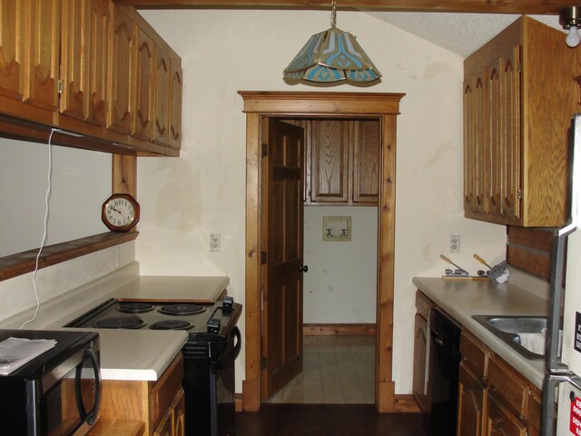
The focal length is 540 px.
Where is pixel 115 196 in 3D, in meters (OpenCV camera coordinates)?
(-1.07, -0.13, 3.32)

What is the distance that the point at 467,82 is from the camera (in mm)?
3475

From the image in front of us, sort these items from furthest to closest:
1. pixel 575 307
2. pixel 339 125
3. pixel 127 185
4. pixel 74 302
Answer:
pixel 339 125 → pixel 127 185 → pixel 74 302 → pixel 575 307

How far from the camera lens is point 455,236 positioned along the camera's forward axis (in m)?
3.65

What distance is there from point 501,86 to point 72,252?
90.7 inches

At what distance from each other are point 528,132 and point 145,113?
74.3 inches

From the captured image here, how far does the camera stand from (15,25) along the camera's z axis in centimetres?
155

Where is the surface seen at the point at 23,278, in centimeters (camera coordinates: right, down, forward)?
(-108, 24, 220)

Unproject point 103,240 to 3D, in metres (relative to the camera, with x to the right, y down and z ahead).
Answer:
(-1.05, 0.12, 3.03)

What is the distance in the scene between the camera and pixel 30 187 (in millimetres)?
3223

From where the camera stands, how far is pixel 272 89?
3.58 m

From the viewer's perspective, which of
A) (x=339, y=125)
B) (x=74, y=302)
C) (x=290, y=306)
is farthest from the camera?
(x=339, y=125)

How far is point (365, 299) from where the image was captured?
5480 mm

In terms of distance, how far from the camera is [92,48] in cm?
210

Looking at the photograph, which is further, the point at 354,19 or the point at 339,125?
the point at 339,125

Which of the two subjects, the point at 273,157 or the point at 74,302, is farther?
the point at 273,157

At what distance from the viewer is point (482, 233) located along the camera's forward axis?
3.65 m

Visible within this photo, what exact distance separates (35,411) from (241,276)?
2.40m

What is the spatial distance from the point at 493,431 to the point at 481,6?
1907mm

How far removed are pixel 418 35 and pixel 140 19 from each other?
1.81 metres

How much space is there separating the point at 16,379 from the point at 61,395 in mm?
174

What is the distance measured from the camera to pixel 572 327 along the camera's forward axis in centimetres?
136

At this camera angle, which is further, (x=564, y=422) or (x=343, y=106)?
(x=343, y=106)
